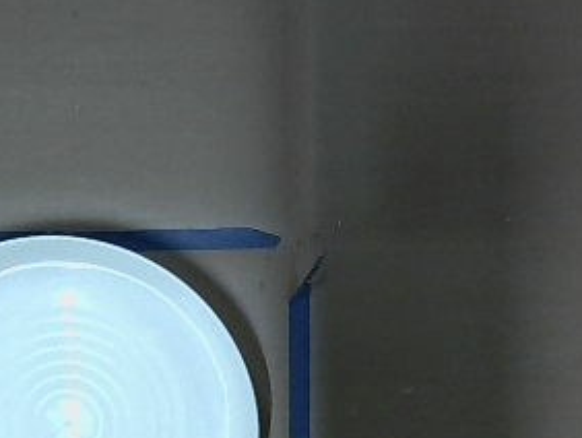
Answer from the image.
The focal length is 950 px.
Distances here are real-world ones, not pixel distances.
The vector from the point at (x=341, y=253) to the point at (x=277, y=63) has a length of 89 millimeters.
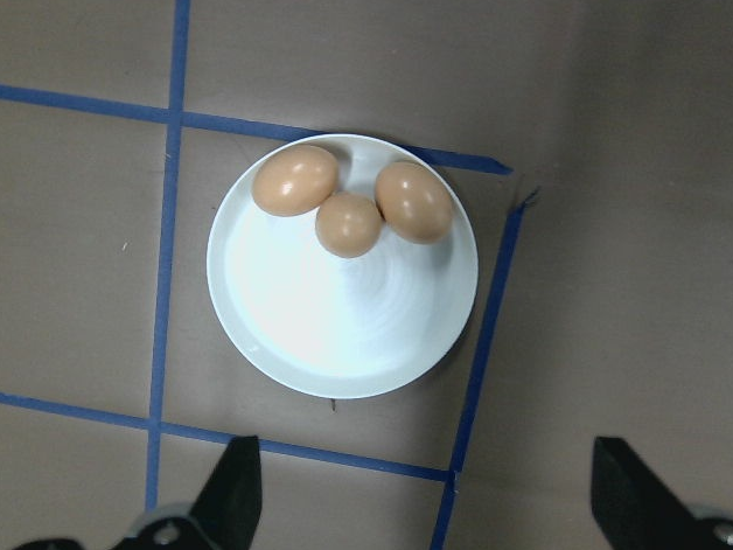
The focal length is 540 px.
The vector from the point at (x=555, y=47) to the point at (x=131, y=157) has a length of 287 millimeters.
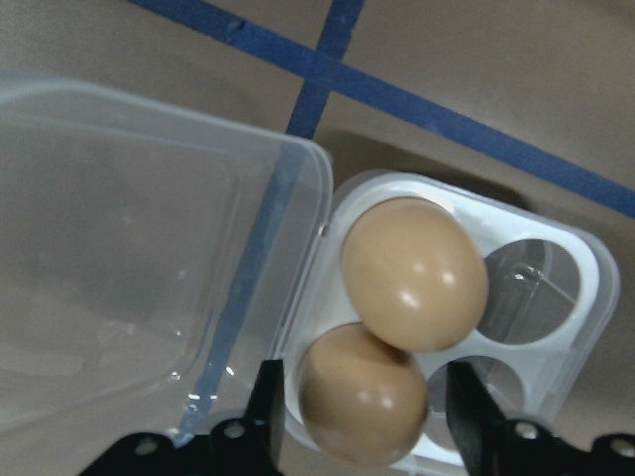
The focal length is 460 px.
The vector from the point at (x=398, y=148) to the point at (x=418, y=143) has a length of 8 millimeters.
